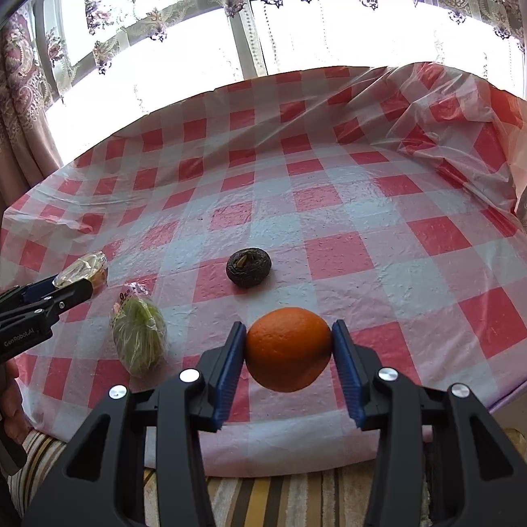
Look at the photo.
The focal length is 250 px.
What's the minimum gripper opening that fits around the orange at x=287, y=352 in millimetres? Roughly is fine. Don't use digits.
thirty-nine millimetres
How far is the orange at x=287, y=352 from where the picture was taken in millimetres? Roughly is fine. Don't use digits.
one hundred two millimetres
